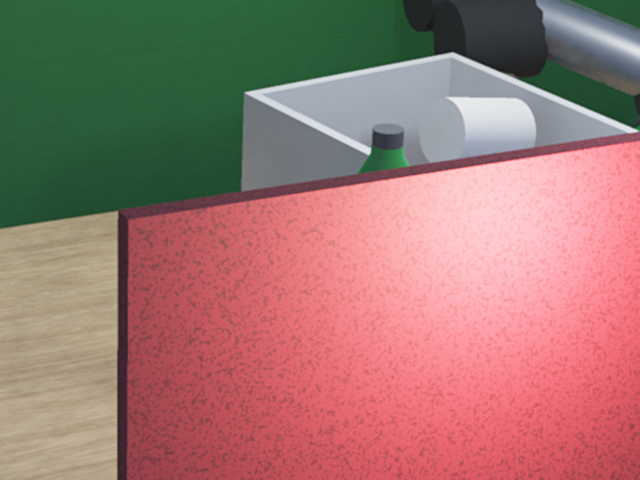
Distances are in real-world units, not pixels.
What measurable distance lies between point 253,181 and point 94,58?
354 mm

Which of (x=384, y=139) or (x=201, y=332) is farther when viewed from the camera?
(x=384, y=139)

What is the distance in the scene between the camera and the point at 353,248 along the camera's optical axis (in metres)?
1.659

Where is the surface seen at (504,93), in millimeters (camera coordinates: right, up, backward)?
(212, 168, -2487)

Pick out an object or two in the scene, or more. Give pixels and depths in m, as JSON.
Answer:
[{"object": "mug", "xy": [475, 127], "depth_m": 2.343}]

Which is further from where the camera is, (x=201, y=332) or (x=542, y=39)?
(x=542, y=39)

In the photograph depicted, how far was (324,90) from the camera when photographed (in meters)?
2.455

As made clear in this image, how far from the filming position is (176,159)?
2.773m

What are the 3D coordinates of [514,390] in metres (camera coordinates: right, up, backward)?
(0.161, -0.124, -1.788)

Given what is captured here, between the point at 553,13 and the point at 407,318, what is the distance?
1043 mm

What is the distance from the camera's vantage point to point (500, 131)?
7.758 ft

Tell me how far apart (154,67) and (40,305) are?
0.445 meters

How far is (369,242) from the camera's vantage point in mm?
1664

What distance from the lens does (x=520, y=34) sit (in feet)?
8.720

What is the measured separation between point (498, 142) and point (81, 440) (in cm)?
58.6

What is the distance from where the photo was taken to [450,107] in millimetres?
2351

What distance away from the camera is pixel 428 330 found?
172.2 cm

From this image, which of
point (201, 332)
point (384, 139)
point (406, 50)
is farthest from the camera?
point (406, 50)
